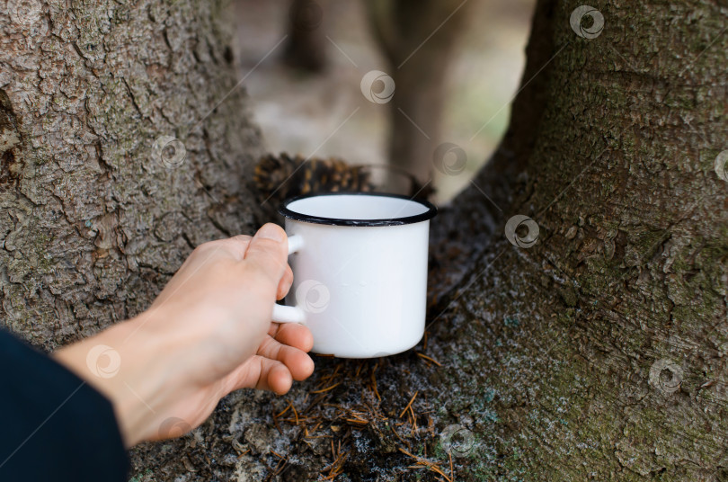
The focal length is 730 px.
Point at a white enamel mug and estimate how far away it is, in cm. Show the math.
Position in the image: (357, 272)
Edge pixels: (351, 194), (366, 356)
Size in the image = √((366 − 351)² + (356 − 194)²) = 163 px
True size ≈ 8.8 cm
Depth = focal length × true size / size in the image = 730 × 8.8 / 163 = 39.4 cm
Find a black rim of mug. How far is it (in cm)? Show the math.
Position in the image: (359, 222)
Edge pixels: (278, 209), (436, 211)
Size in the image = √((436 − 278)² + (211 − 209)²) = 158 px
True size ≈ 8.6 cm
Depth = focal length × true size / size in the image = 730 × 8.6 / 158 = 39.7 cm
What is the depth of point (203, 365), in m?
0.344
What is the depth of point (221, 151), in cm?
50.4
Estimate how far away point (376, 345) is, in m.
0.400
